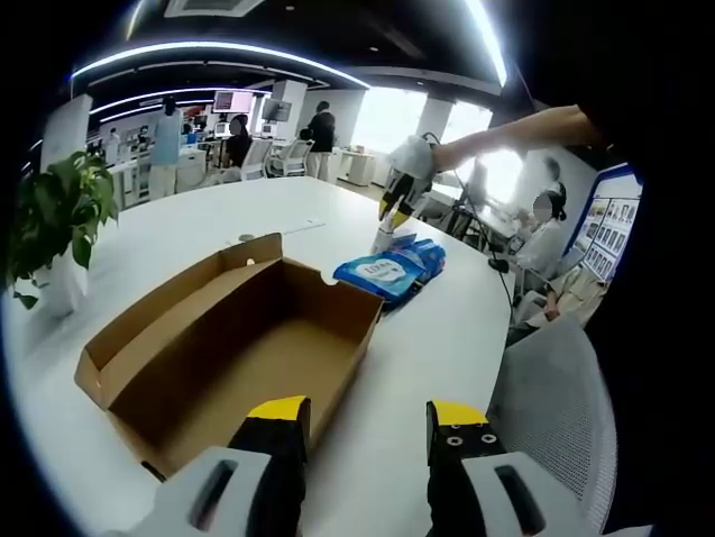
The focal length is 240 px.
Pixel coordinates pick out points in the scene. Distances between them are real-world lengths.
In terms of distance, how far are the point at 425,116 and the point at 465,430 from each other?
4.846m

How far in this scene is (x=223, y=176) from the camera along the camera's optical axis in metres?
2.079

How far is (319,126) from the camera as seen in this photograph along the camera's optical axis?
104.92 inches

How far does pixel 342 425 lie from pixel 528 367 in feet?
1.038

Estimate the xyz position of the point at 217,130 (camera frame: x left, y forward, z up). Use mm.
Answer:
(1821, 2295, 1825)

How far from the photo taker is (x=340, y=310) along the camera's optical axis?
12.20 inches

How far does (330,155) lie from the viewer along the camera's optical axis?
296.2cm

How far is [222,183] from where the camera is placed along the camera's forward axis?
2072mm

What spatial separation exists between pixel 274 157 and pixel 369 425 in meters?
3.152

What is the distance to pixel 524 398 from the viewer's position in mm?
251

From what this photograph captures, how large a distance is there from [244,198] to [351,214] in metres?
0.394

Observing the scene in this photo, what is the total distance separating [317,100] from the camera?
4501 millimetres

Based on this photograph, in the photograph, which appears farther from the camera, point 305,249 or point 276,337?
point 305,249

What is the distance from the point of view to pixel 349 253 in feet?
1.847

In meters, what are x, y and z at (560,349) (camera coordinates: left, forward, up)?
(-0.324, 0.256, -0.121)

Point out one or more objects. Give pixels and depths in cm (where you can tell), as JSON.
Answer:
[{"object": "wet-wipe pack", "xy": [392, 269], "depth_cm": 46.6}, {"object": "shoe box", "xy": [240, 347], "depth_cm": 27.0}, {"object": "potted plant", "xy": [57, 218]}]

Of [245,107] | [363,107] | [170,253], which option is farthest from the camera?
[363,107]

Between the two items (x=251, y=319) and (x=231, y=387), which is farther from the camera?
(x=251, y=319)
